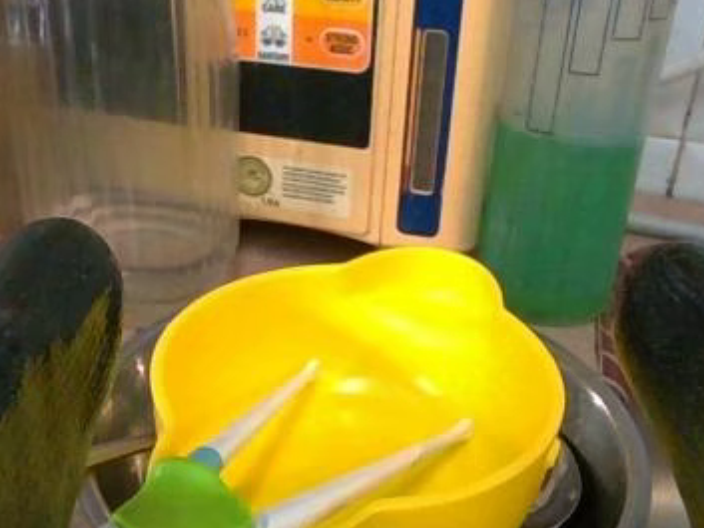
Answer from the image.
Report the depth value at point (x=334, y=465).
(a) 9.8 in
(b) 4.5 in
(a) 9.8 in
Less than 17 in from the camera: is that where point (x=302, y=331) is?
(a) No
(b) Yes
(b) Yes
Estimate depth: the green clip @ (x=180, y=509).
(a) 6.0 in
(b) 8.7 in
(a) 6.0 in
